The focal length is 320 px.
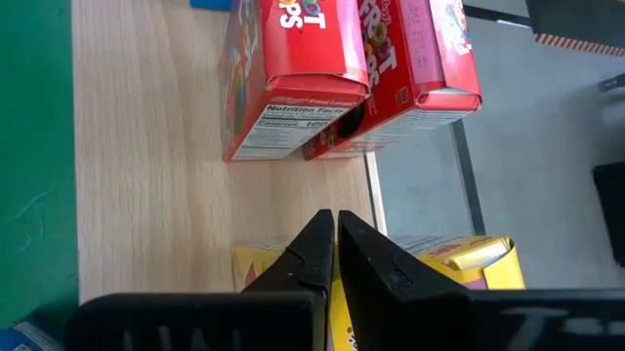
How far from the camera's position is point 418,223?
1.333m

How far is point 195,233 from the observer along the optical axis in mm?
201

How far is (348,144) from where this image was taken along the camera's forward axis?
0.190 meters

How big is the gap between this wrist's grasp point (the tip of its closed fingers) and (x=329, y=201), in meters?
0.131

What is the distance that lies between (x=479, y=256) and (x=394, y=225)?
120.4cm

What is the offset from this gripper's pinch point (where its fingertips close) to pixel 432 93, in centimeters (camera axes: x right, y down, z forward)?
(4.0, -5.2, 2.2)

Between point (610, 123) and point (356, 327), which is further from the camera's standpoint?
point (610, 123)

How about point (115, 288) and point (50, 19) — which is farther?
point (50, 19)

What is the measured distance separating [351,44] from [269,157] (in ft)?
0.348

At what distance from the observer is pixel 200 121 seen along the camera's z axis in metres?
0.214

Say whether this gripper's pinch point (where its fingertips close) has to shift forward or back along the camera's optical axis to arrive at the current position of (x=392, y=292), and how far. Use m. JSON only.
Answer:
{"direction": "back", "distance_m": 0.051}

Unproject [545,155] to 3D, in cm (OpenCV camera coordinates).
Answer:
(128.2, -10.4, 171.8)

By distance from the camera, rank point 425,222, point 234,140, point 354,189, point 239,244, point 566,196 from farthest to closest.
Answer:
1. point 566,196
2. point 425,222
3. point 354,189
4. point 239,244
5. point 234,140

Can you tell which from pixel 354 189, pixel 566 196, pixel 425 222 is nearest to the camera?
pixel 354 189

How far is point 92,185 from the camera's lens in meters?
0.185

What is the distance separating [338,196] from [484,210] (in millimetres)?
1481

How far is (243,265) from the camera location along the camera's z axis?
0.561ft

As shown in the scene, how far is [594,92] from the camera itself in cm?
201.1

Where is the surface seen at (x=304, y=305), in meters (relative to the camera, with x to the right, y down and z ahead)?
(-0.001, 0.014, 0.035)

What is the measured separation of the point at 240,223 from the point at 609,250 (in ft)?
7.790

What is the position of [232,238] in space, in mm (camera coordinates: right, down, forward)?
(-52, 42, 209)

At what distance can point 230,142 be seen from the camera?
0.180 meters

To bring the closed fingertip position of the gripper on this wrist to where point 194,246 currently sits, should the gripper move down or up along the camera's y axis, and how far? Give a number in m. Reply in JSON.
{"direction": "down", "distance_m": 0.027}

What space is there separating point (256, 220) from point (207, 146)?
2.36 inches

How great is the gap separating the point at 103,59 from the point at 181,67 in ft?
0.151

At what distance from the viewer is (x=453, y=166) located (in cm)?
146.1

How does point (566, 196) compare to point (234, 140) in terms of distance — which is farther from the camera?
point (566, 196)
